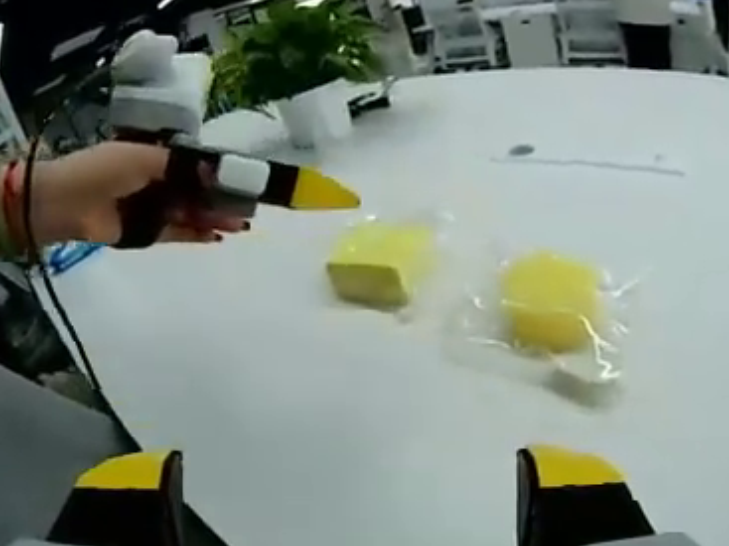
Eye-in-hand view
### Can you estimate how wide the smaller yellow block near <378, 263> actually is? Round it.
Roughly 4 inches.

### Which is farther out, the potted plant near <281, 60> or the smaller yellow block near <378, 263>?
The potted plant is more distant.

